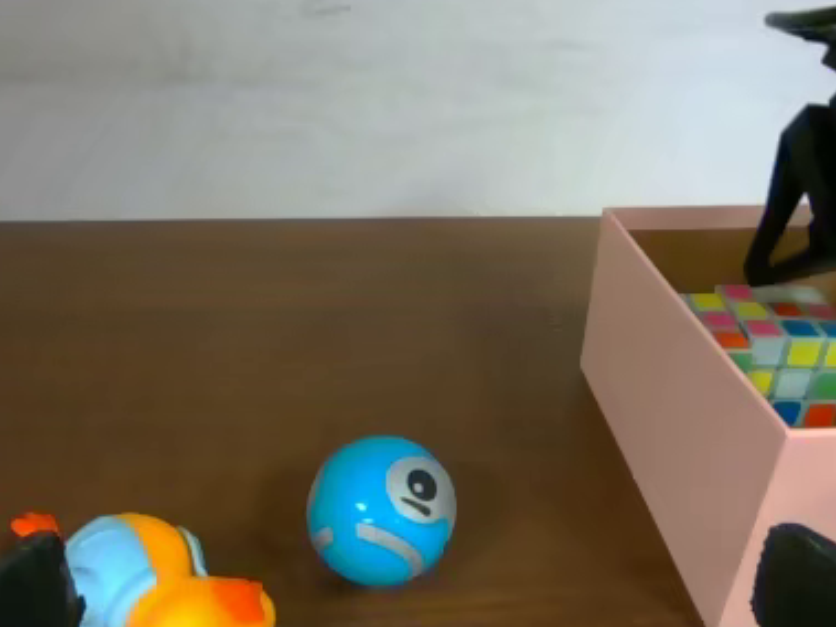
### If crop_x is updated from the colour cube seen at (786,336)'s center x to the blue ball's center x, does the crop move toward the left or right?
left

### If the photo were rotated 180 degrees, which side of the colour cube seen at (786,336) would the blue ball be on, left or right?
right

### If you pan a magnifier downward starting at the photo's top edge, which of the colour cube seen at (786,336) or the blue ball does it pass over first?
the colour cube

